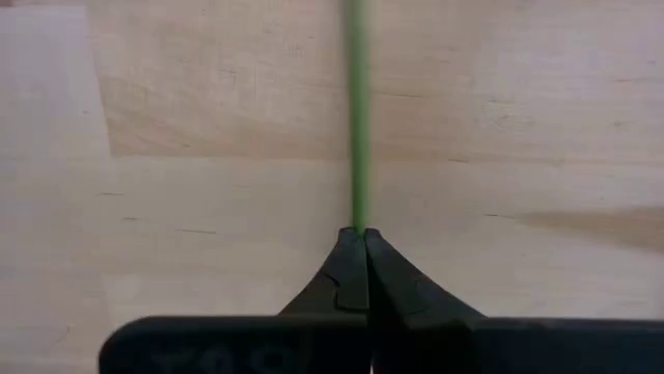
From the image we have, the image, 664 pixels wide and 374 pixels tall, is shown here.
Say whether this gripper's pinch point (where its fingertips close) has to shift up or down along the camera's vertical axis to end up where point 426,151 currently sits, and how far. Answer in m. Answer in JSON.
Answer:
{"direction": "up", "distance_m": 0.029}

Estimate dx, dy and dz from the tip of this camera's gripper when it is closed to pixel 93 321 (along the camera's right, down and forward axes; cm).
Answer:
(-9.0, 2.5, 0.1)

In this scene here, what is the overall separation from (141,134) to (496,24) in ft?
0.298

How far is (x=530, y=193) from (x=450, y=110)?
29 mm

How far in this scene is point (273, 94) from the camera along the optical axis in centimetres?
8.0

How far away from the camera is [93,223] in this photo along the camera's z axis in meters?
0.099

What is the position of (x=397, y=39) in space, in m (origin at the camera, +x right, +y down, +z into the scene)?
(0.015, -0.035, 0.077)

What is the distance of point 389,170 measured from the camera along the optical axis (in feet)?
0.282

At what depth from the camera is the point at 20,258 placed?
0.108m

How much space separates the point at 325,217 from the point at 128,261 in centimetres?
6.3

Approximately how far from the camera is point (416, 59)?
0.255 ft

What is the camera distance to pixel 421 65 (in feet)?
0.256

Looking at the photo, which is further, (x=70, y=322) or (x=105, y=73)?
(x=70, y=322)

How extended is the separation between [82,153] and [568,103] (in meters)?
0.126

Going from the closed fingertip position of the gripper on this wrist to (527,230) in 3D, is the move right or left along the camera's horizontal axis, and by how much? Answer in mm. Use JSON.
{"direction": "right", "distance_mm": 39}

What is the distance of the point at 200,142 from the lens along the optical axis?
0.283ft

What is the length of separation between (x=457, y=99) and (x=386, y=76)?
17mm

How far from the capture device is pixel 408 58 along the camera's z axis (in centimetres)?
7.8

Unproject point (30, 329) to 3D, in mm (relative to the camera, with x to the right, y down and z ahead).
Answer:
(-107, 49, 117)

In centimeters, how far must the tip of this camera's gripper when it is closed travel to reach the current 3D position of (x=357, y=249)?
2.3

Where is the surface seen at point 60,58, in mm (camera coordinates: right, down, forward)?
(-71, -34, 87)

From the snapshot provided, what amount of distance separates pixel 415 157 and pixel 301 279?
4.5 centimetres

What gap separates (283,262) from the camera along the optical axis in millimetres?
91

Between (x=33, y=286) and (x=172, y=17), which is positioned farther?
(x=33, y=286)

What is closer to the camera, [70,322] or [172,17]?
[172,17]
